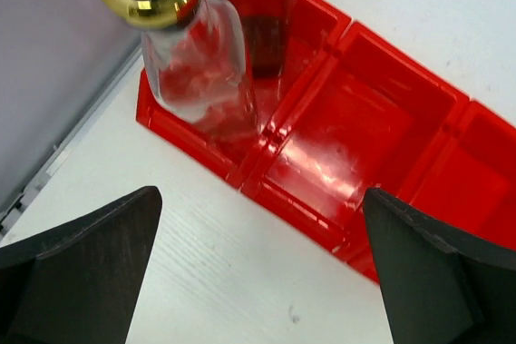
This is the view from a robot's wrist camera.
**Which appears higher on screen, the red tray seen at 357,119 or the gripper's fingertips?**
In the image, the red tray seen at 357,119 appears higher than the gripper's fingertips.

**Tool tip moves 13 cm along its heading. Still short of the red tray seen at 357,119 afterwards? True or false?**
True

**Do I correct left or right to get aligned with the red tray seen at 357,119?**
Easy: right.

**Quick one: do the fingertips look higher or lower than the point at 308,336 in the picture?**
The fingertips are higher in the picture.

